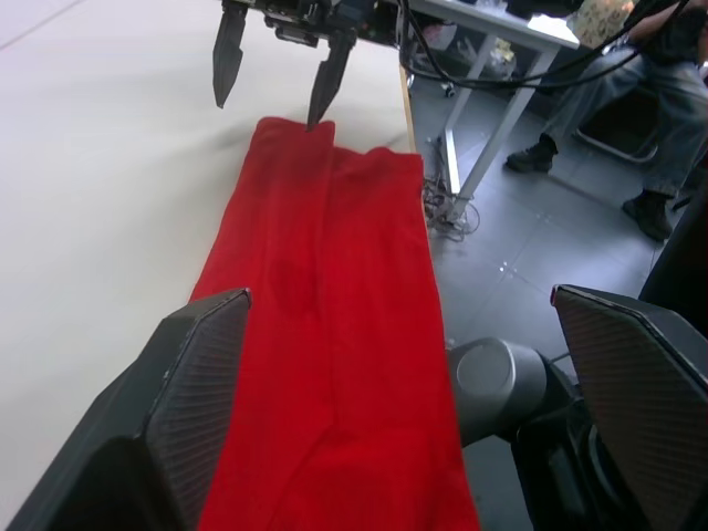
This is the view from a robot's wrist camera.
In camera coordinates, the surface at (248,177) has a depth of 33.1 cm.
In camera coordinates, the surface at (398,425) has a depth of 22.3 cm.
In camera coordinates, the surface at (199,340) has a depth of 7.1 cm.
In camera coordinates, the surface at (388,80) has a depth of 51.4 cm.
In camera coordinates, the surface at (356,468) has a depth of 20.4 cm.
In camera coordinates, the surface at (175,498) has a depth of 6.0 cm.
